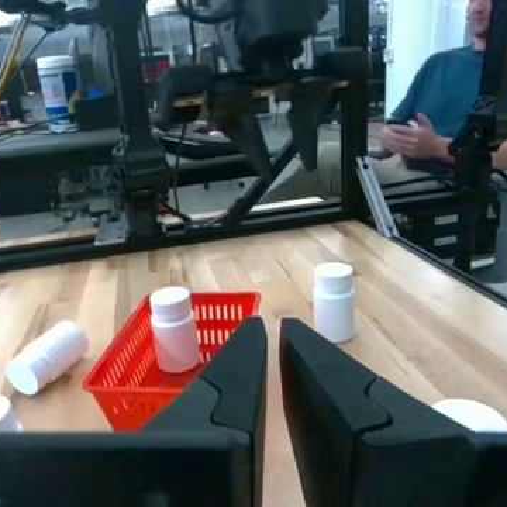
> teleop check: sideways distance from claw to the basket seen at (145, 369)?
Relative to the jaws, the side-to-side position of the basket seen at (145, 369) is 88 mm to the left.
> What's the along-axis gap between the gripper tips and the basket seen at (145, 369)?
For the fingertips to be even with the basket seen at (145, 369), the arm must advance 258 mm.
